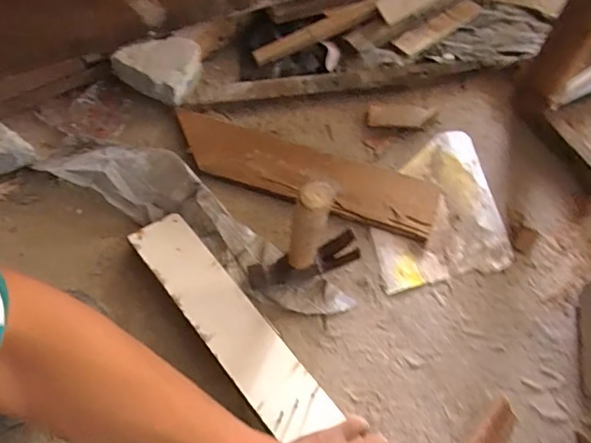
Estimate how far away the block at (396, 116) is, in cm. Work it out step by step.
Endpoints: (366, 112), (434, 115)
Actual span ≈ 9.7 cm
Span in pixels = √((434 − 366)² + (115 − 112)²) = 68 px
Focal length ≈ 500 px
Distance from the camera = focal length × actual span / span in pixels = 500 × 9.7 / 68 = 71.3 cm
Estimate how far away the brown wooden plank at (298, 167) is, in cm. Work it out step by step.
Endpoints: (183, 135), (437, 215)
Actual span ≈ 34.9 cm
Span in pixels = √((437 − 183)² + (215 − 135)²) = 266 px
Distance from the camera = focal length × actual span / span in pixels = 500 × 34.9 / 266 = 65.6 cm
